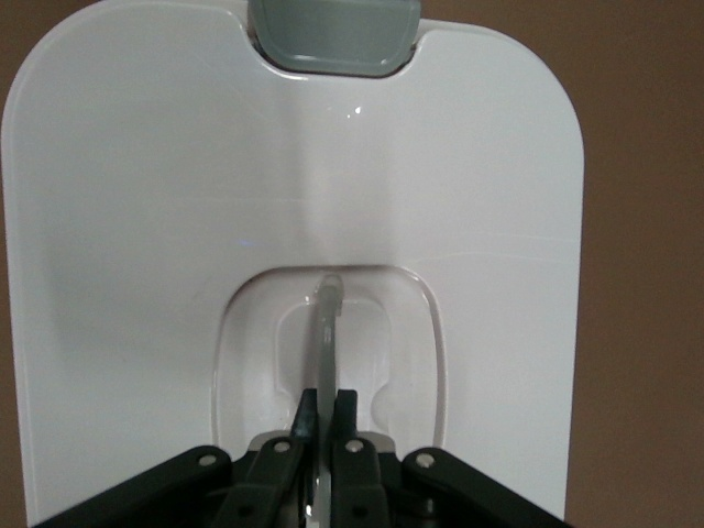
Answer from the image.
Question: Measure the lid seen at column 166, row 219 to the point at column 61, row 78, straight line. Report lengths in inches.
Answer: Around 2.4 in, point to point.

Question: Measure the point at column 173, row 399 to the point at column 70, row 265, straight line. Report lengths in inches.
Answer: Around 2.6 in, point to point.

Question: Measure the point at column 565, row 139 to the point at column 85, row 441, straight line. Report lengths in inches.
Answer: Around 9.3 in, point to point.

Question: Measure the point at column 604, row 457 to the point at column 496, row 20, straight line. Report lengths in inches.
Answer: Around 16.4 in, point to point.

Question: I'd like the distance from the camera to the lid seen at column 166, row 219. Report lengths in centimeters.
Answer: I'd estimate 16.7 cm.

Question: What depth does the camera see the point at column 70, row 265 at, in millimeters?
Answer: Its depth is about 162 mm.

